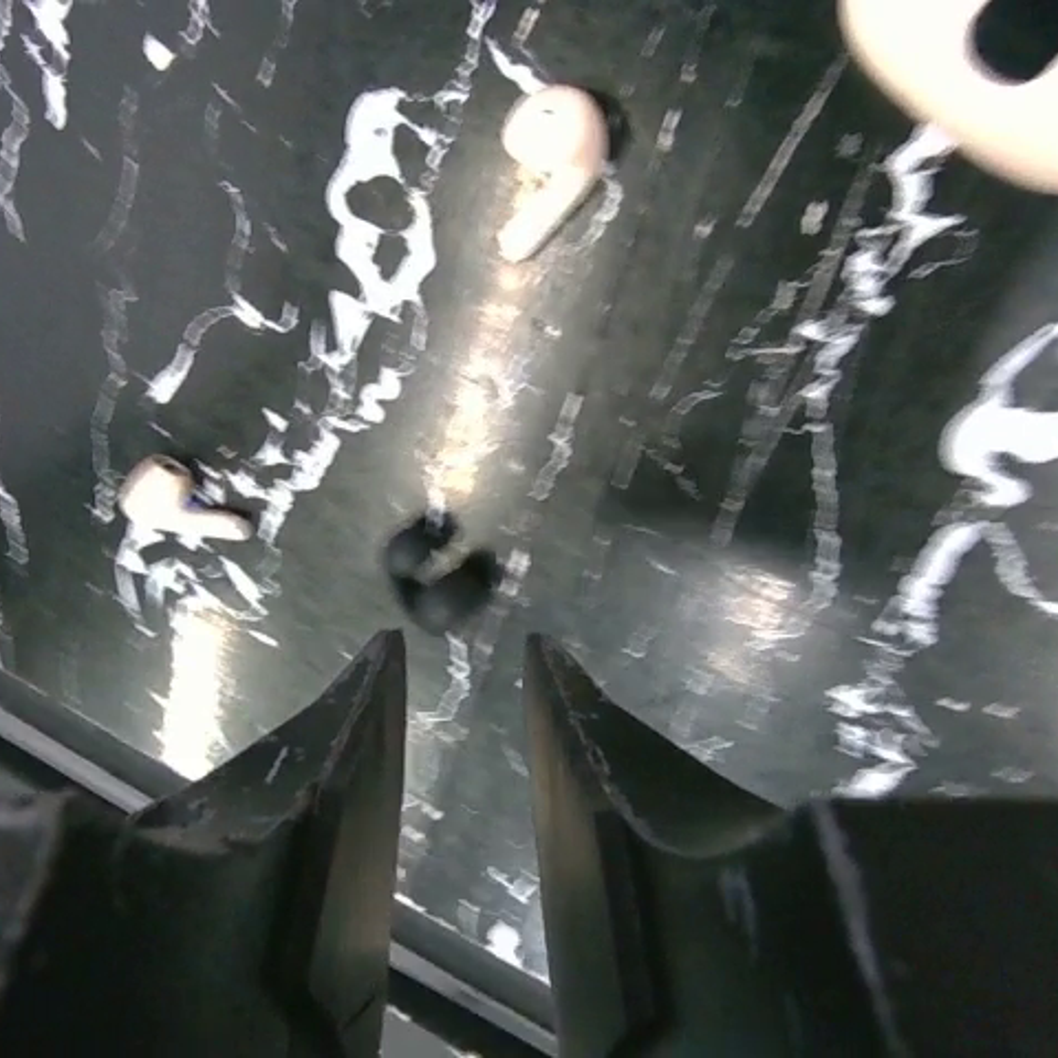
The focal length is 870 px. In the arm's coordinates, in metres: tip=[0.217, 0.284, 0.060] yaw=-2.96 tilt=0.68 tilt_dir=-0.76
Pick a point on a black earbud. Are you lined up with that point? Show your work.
Black earbud: at (444, 600)
Going straight down, the gripper lands at: (558, 559)
Error right in the picture ≈ -0.023 m
Error up in the picture ≈ -0.010 m
Picture right, in the arm's axes = (cos(yaw), sin(yaw)) = (cos(-2.96), sin(-2.96)) = (-0.984, -0.181)
Picture up, in the arm's axes = (-sin(yaw), cos(yaw)) = (0.181, -0.984)
Move = error right × picture right + error up × picture up = -0.023 × (-0.984, -0.181) + (-0.010) × (0.181, -0.984) = (0.021, 0.014) m
Goal = tip + move = (0.217, 0.284) + (0.021, 0.014) = (0.238, 0.298) m
Length of the move = √(0.021² + 0.014²) = 0.025 m
Lined up (within 0.02 m)? 0.025 ≥ 0.02, so no
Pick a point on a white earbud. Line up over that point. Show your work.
White earbud: at (556, 131)
Going straight down, the gripper lands at: (558, 559)
Error right in the picture ≈ 0.003 m
Error up in the picture ≈ 0.085 m
Picture right, in the arm's axes = (cos(yaw), sin(yaw)) = (cos(-2.96), sin(-2.96)) = (-0.984, -0.181)
Picture up, in the arm's axes = (-sin(yaw), cos(yaw)) = (0.181, -0.984)
Move = error right × picture right + error up × picture up = 0.003 × (-0.984, -0.181) + 0.085 × (0.181, -0.984) = (0.012, -0.084) m
Goal = tip + move = (0.217, 0.284) + (0.012, -0.084) = (0.229, 0.200) m
Length of the move = √(0.012² + (-0.084)²) = 0.085 m
Already lined up (within 0.02 m)? 0.085 ≥ 0.02, so no
